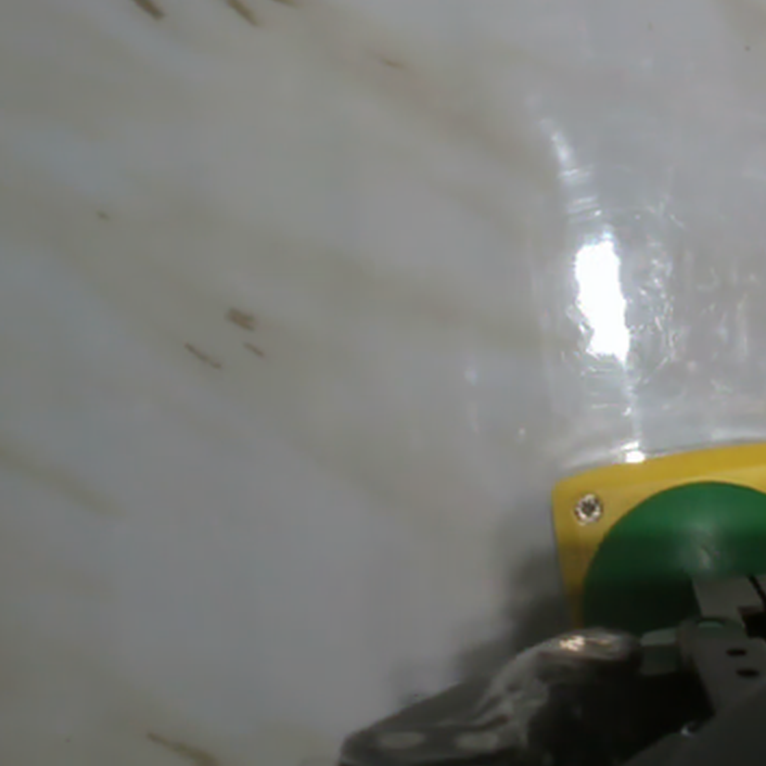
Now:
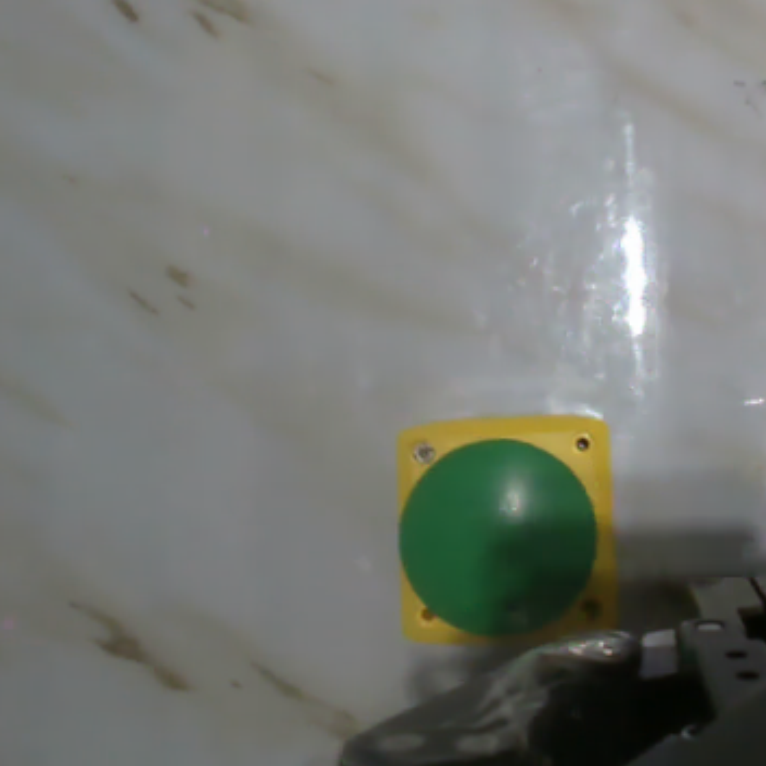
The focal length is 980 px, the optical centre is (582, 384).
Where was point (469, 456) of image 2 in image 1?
[664, 507]
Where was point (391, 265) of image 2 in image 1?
[497, 280]
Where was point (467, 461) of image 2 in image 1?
[662, 513]
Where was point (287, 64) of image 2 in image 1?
[347, 49]
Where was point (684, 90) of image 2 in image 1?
out of view
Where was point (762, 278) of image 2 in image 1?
out of view
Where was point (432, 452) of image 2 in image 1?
[601, 506]
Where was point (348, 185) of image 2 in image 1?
[435, 188]
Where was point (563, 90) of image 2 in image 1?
[685, 45]
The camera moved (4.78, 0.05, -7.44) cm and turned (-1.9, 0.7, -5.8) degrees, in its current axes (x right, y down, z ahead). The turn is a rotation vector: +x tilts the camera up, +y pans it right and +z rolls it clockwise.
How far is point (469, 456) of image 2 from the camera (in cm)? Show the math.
Match in image 1: (664, 507)
Lens distortion: small
Without the rotation = (664, 507) rotated by (1.9, -0.7, 5.8) degrees = (641, 481)
Parallax in x = 641 - 469 = 172 px
Pixels from centre = 641 - 582 = 59 px
Depth = (focal length * move right - pixels from centre * move ahead) / parallax = (980 * 4.78 - 59 * (-7.44)) / 172 = (4684.4 - (-438.96)) / 172 = 5123.36 / 172 = 29.8 cm
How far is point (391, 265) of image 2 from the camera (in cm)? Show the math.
Match in image 1: (497, 280)
Lens distortion: small
Without the rotation = (497, 280) rotated by (1.9, -0.7, 5.8) degrees = (497, 238)
Parallax in x = 497 - 391 = 106 px
Pixels from centre = 497 - 582 = -85 px
Depth = (focal length * move right - pixels from centre * move ahead) / parallax = (980 * 4.78 - (-85) * (-7.44)) / 106 = (4684.4 - 632.4) / 106 = 4052 / 106 = 38.2 cm
